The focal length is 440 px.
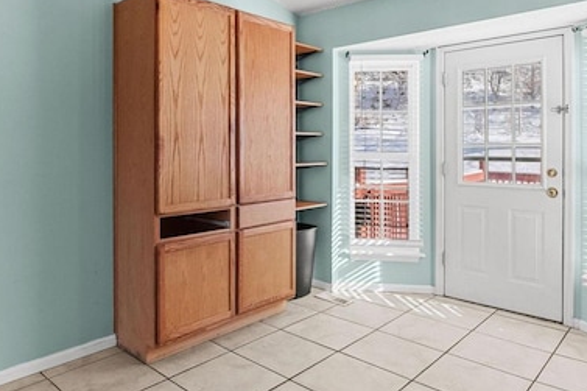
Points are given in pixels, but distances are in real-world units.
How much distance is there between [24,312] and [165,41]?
1.76 metres

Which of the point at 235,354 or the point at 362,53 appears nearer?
the point at 235,354

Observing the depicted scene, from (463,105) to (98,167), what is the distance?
2958mm

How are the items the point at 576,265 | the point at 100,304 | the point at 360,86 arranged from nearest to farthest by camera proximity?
the point at 100,304 < the point at 576,265 < the point at 360,86

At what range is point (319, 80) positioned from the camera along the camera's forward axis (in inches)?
161

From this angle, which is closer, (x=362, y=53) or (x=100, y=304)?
(x=100, y=304)

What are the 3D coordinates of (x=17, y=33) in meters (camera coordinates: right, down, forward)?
(-1.57, -0.92, 2.28)

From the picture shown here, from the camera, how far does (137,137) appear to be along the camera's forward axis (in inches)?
102

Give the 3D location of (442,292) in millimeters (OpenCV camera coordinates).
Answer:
(1271, 807, 4112)

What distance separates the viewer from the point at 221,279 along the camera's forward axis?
3005mm

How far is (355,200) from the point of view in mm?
4235

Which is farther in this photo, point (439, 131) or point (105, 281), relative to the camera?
point (439, 131)

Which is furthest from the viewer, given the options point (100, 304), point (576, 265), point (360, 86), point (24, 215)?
point (360, 86)

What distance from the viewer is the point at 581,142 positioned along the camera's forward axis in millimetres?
3383

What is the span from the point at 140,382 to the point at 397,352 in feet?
5.13

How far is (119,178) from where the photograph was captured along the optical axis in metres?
2.78

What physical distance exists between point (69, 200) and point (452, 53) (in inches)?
127

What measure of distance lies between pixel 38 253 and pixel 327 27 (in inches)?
119

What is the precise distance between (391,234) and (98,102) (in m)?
2.77

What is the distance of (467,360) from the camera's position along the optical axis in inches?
115

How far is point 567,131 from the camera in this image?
11.1ft

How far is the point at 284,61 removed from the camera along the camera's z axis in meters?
3.29

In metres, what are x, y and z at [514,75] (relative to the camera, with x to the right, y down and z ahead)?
(1.73, -0.97, 3.58)
